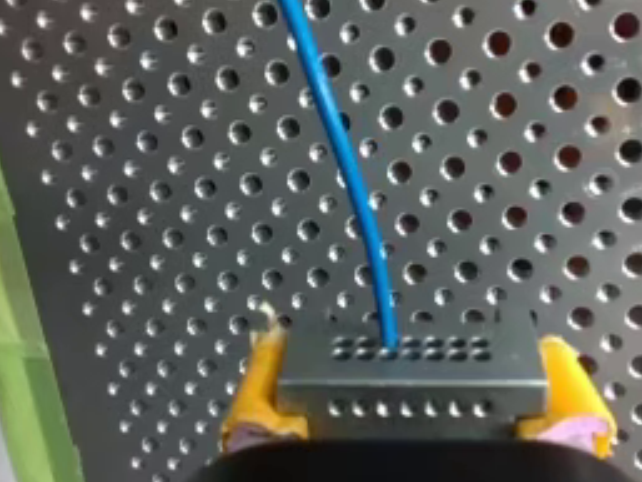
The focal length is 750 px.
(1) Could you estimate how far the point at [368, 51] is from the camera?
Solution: The camera is 0.262 meters from the point at [368, 51].
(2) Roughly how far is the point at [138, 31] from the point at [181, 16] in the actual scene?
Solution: About 0.019 meters.
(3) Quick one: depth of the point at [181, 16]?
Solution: Roughly 0.282 meters.
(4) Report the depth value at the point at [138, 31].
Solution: Its depth is about 0.290 meters.
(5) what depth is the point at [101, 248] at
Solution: 0.332 meters, roughly.
